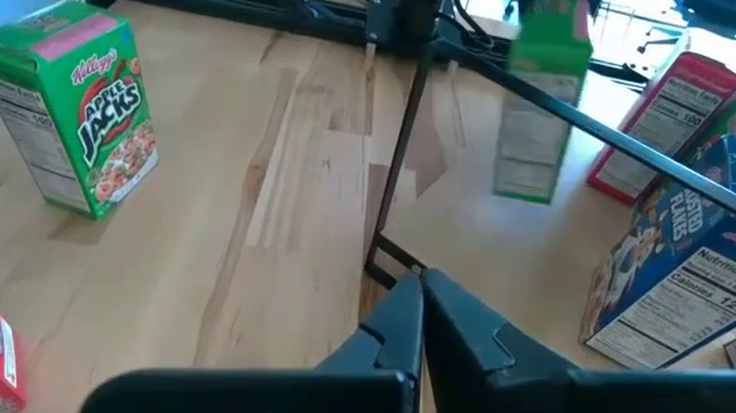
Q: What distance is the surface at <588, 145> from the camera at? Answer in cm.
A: 40.9
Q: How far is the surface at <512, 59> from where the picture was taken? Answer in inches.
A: 9.1
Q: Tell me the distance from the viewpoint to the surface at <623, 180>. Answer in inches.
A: 13.7
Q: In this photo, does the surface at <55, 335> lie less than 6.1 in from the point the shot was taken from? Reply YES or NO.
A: NO.
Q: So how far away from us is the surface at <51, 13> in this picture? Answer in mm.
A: 255
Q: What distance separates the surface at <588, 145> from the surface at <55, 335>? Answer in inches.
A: 17.4
